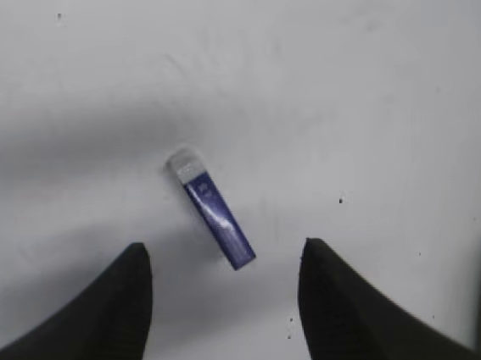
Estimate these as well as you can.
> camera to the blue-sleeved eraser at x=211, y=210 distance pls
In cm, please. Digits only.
16.2
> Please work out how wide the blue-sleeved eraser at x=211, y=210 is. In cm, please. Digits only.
1.1
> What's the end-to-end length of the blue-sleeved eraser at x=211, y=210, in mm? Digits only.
54
